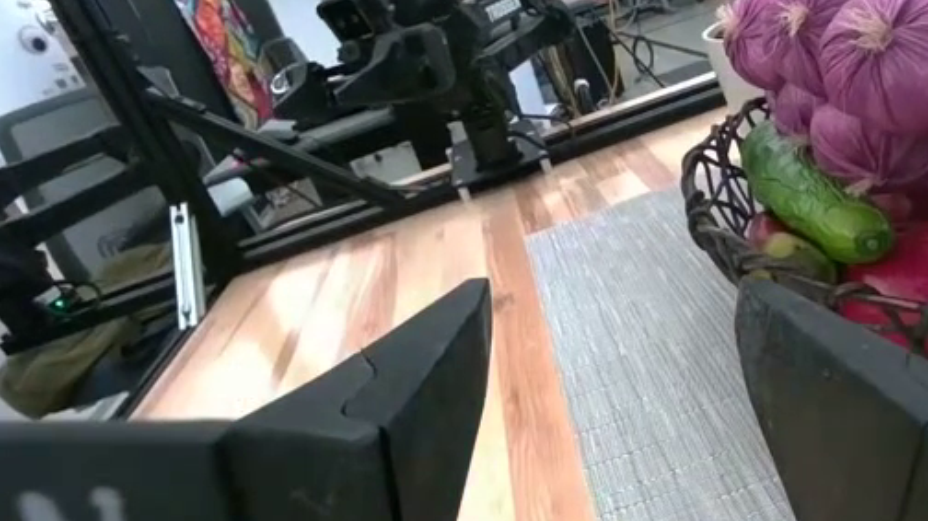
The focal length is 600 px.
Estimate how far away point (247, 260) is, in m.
0.77
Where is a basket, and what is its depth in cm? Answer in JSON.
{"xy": [825, 288], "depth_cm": 21.7}
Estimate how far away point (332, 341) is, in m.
0.51
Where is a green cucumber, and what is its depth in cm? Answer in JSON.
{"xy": [805, 196], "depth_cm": 26.5}
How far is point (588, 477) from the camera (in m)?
0.29
